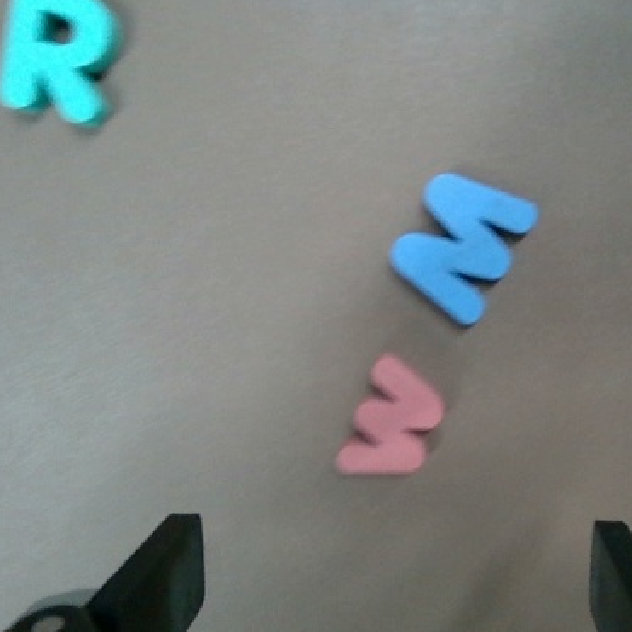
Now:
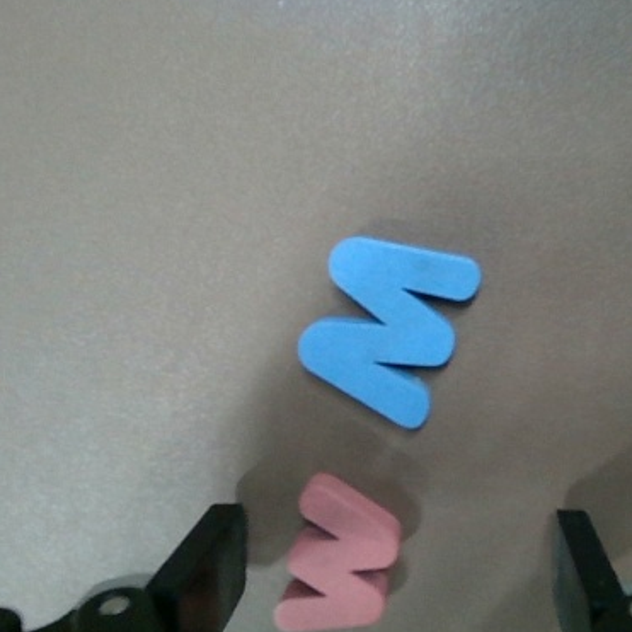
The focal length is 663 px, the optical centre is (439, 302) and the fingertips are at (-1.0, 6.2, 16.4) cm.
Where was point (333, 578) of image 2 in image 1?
[387, 433]
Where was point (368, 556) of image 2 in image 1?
[418, 419]
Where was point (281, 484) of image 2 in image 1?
[357, 357]
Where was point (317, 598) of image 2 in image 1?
[372, 447]
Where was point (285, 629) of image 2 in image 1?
[341, 469]
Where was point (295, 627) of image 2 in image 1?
[350, 468]
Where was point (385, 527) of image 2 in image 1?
[434, 399]
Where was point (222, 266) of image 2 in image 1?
[338, 181]
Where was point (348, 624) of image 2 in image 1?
[393, 470]
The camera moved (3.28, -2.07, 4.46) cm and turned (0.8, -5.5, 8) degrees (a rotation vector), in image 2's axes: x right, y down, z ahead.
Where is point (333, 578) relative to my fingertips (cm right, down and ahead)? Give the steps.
Match in image 1: (387, 433)
Lens distortion: small
Without the rotation = (387, 433) rotated by (-0.8, 5.5, -8) degrees = (470, 444)
Shift in x = 470 - 333 = 137 px
Pixels from centre = 470 - 439 = 31 px
Depth = (focal length * move right - pixels from centre * move ahead) / shift = (663 * 3.28 - 31 * 4.46) / 137 = (2174.64 - 138.26) / 137 = 2036.38 / 137 = 14.9 cm
Right of the camera = (x - centre x) * depth / focal length = (333 - 439) * 14.9 / 663 = -2.4 cm
Down from the camera = (y - centre y) * depth / focal length = (578 - 302) * 14.9 / 663 = 6.2 cm
Offset = (right, down, depth) - fingertips = (-2.4, 6.2, 14.9) - (-1.0, 6.2, 16.4) = (-1.4, 0.0, -1.5) cm
Is that point where the fingertips would close? yes
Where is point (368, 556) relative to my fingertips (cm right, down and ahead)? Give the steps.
Match in image 1: (418, 419)
Lens distortion: small
Without the rotation = (418, 419) rotated by (-0.8, 5.5, -8) degrees = (499, 426)
Shift in x = 499 - 368 = 131 px
Pixels from centre = 499 - 439 = 60 px
Depth = (focal length * move right - pixels from centre * move ahead) / shift = (663 * 3.28 - 60 * 4.46) / 131 = (2174.64 - 267.6) / 131 = 1907.04 / 131 = 14.6 cm
Right of the camera = (x - centre x) * depth / focal length = (368 - 439) * 14.6 / 663 = -1.6 cm
Down from the camera = (y - centre y) * depth / focal length = (556 - 302) * 14.6 / 663 = 5.6 cm
Offset = (right, down, depth) - fingertips = (-1.6, 5.6, 14.6) - (-1.0, 6.2, 16.4) = (-0.6, -0.6, -1.8) cm
Is that point where the fingertips would close? yes
